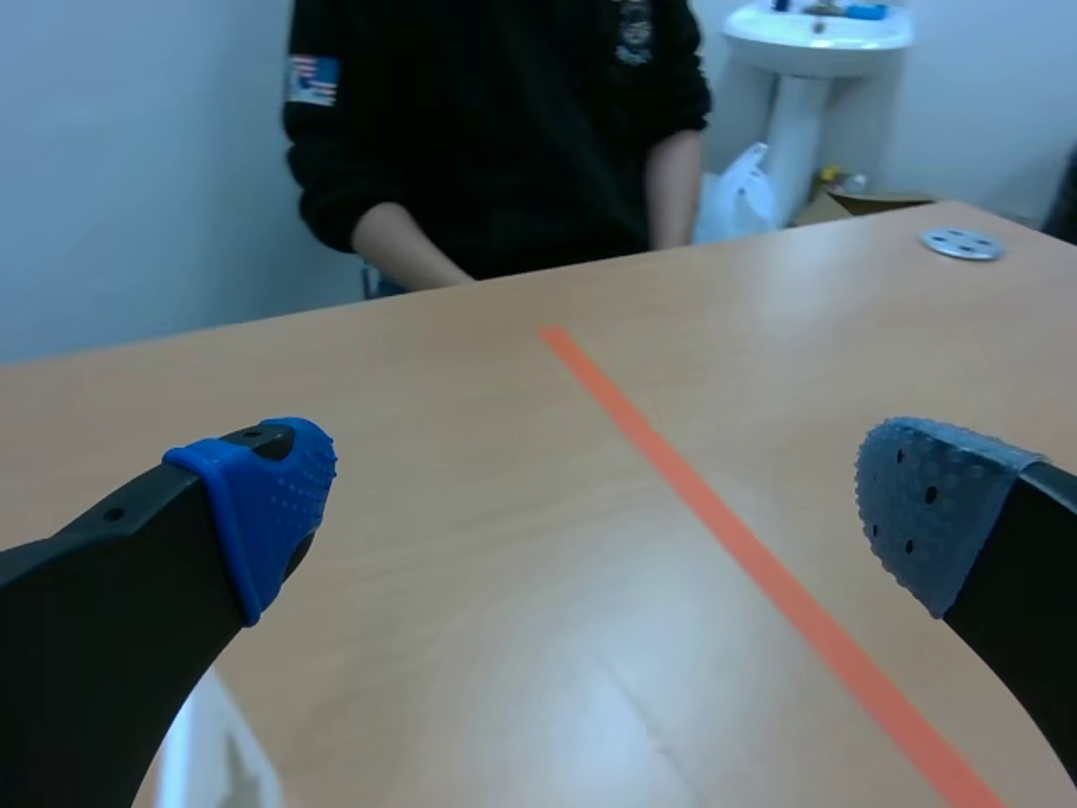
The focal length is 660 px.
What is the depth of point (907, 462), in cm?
9.7
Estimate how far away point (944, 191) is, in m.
1.667
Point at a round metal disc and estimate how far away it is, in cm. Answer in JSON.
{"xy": [970, 244], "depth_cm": 60.6}
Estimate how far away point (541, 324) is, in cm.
49.0
